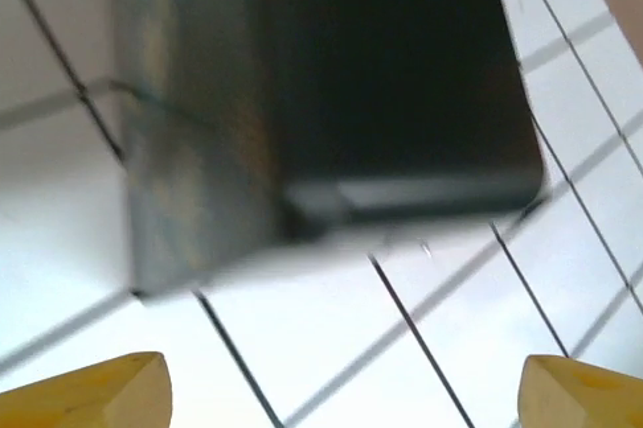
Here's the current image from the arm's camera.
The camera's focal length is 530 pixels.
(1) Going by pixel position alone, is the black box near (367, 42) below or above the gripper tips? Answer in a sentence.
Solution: In the photo, the black box near (367, 42) is above the gripper tips.
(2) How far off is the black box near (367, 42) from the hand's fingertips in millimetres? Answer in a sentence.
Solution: The gap between the jaw tips and the black box near (367, 42) is about 78 mm.
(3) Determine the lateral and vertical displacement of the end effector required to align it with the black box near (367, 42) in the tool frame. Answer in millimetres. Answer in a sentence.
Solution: To center the black box near (367, 42) on the tool axis, the gripper moves 5 mm right and 48 mm up.
